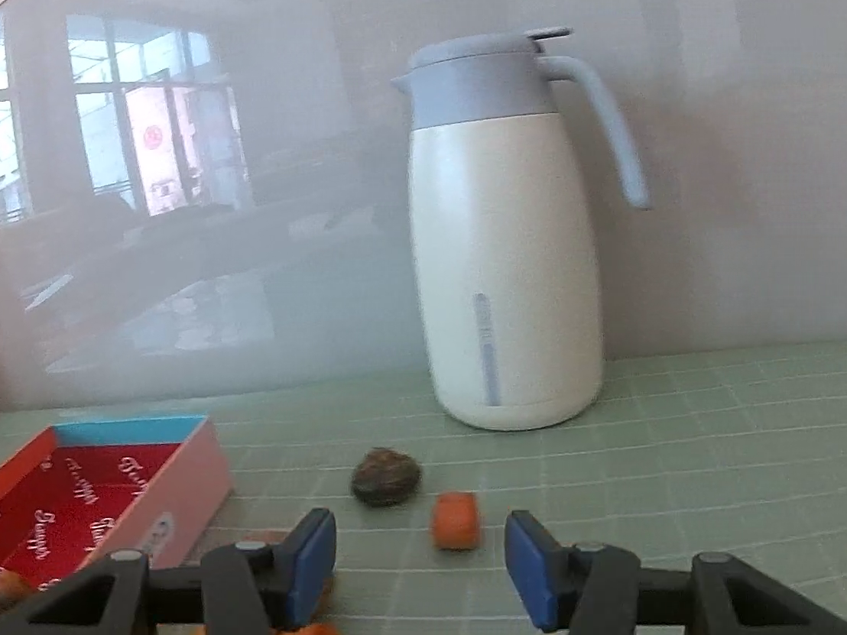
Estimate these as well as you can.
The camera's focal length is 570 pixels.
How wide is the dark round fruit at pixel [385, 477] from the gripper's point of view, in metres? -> approximately 0.038 m
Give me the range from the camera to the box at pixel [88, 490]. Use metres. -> approximately 0.406 m
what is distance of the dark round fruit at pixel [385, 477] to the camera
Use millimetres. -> approximately 337 mm
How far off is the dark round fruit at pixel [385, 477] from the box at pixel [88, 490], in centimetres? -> approximately 26.3 cm
